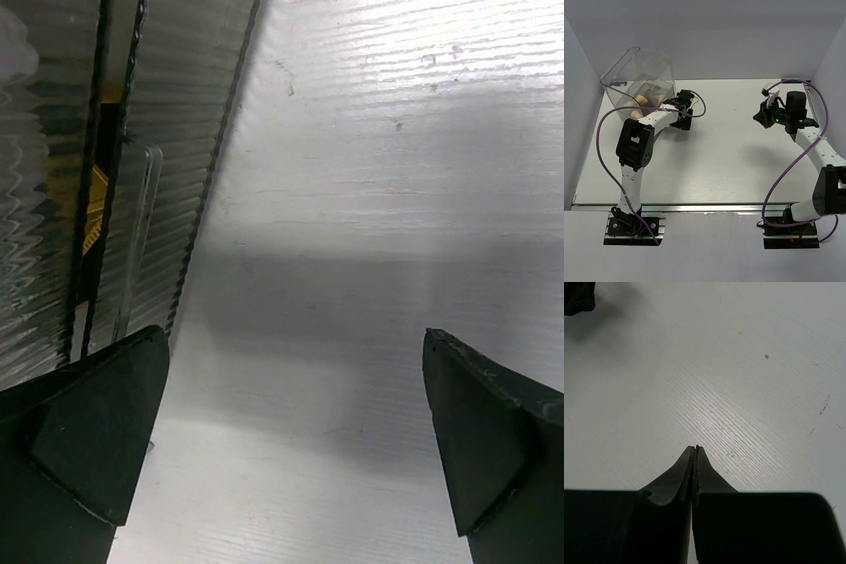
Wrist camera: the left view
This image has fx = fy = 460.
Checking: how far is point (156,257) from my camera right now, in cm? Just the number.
14.6
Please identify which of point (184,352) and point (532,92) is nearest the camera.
point (532,92)
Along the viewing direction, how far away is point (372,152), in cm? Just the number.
14.0
